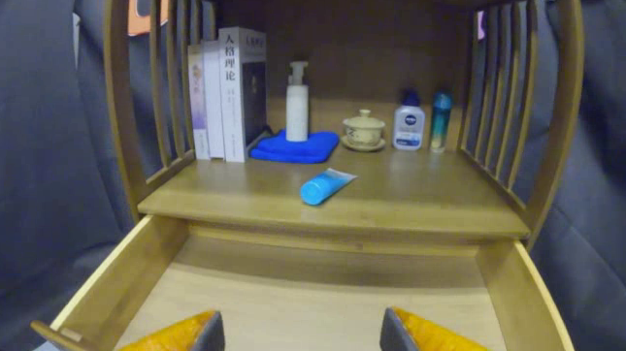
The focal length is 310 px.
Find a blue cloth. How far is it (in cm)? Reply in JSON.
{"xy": [273, 150], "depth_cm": 53.6}
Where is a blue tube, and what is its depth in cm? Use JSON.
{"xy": [333, 179], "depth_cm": 41.4}
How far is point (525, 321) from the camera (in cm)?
25.4
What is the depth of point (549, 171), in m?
0.29
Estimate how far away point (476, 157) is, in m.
0.52
